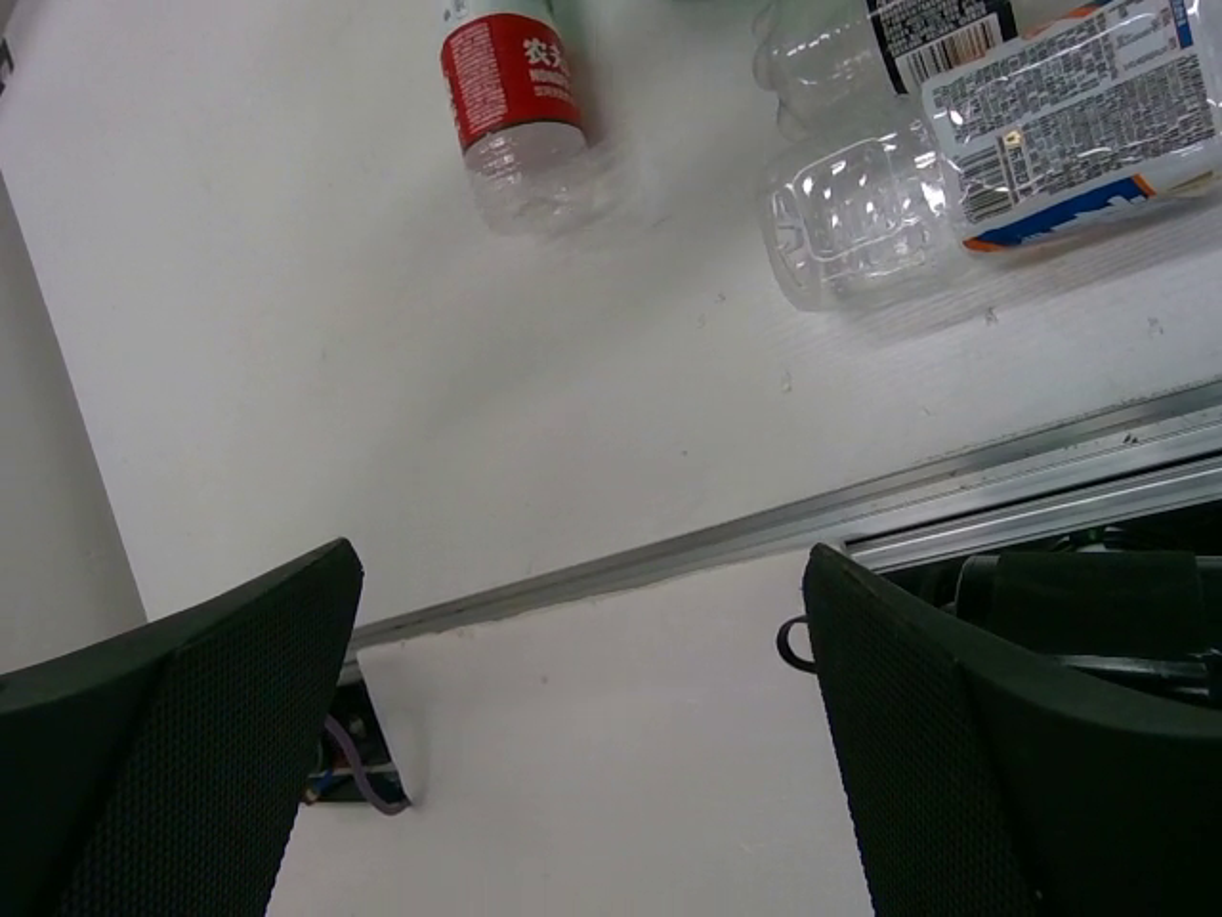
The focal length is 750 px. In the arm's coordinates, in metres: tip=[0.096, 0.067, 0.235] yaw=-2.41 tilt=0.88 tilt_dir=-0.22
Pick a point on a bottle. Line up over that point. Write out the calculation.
Bottle: at (503, 48)
Where the gripper would land: (891, 421)
Error right in the image ≈ -0.168 m
Error up in the image ≈ 0.164 m
Image right, in the arm's axes = (cos(yaw), sin(yaw)) = (cos(-2.41), sin(-2.41)) = (-0.744, -0.668)
Image up, in the arm's axes = (-sin(yaw), cos(yaw)) = (0.668, -0.744)
Move = error right · image right + error up · image up = -0.168 · (-0.744, -0.668) + 0.164 · (0.668, -0.744) = (0.235, -0.010) m
Target = tip + move = (0.096, 0.067) + (0.235, -0.010) = (0.331, 0.057) m
Length of the move = √(0.235² + (-0.010)²) = 0.235 m
Lined up already (within 0.02 m)? 0.235 ≥ 0.02, so no
